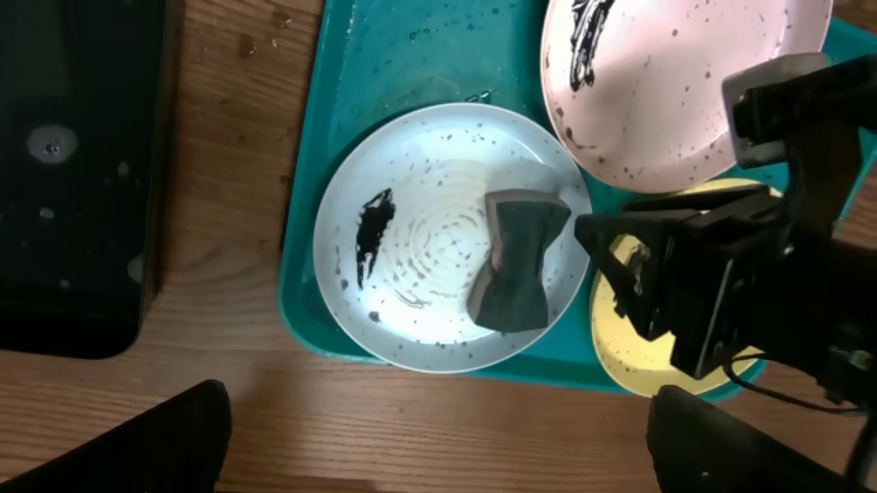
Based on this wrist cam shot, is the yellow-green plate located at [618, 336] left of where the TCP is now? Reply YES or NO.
NO
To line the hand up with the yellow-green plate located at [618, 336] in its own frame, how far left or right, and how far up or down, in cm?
The gripper should go 14.5 cm right and 15.2 cm down.
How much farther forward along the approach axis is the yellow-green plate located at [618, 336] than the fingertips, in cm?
Around 22.3 cm to go.
